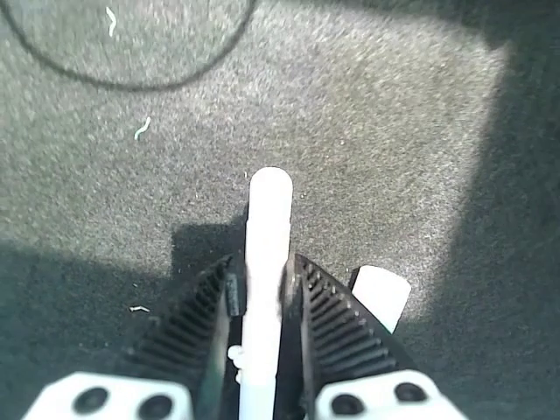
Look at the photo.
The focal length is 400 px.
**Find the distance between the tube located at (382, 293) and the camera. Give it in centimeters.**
16.3 cm or so.

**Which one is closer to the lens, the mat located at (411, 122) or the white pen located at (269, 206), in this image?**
The white pen, by the look of it.

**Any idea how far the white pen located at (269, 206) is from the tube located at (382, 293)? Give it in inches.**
Straight line: 2.7 in.

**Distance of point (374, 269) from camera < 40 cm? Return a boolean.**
True

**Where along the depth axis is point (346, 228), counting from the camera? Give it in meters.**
0.163 m or so.

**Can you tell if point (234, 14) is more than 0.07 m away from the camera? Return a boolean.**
True

